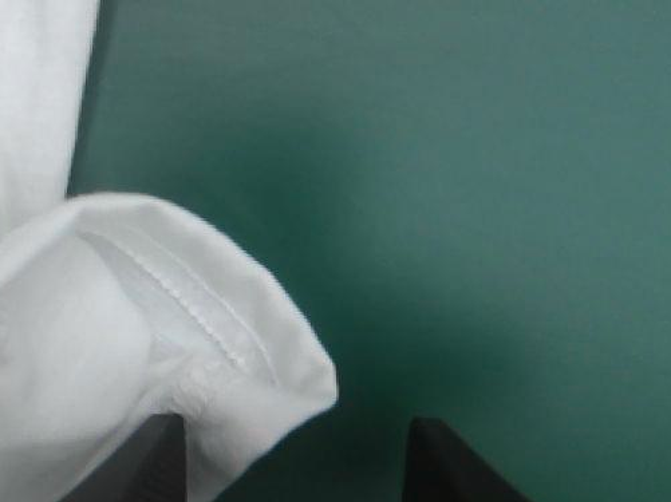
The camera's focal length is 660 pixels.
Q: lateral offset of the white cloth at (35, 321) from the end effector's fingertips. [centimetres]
left by 4.7

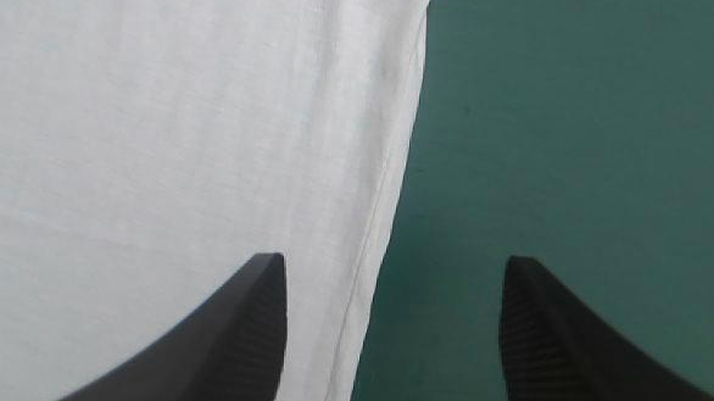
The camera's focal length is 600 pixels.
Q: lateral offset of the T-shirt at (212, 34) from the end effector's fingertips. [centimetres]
left by 8.3

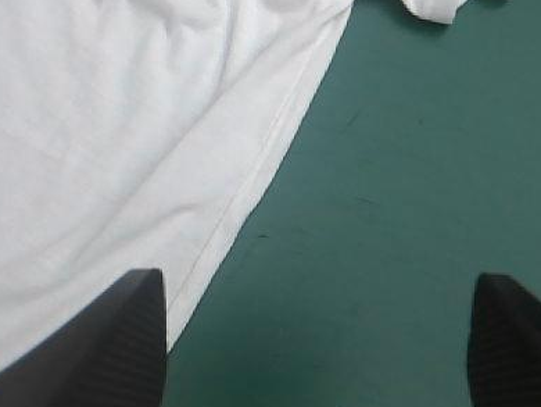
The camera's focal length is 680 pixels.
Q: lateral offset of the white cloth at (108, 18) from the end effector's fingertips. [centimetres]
left by 11.1

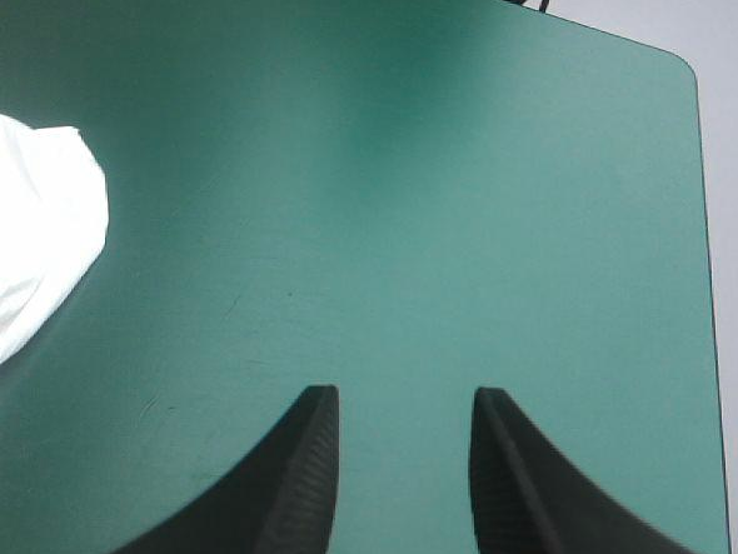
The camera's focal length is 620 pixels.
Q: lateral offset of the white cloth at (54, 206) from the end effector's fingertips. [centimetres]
left by 23.7

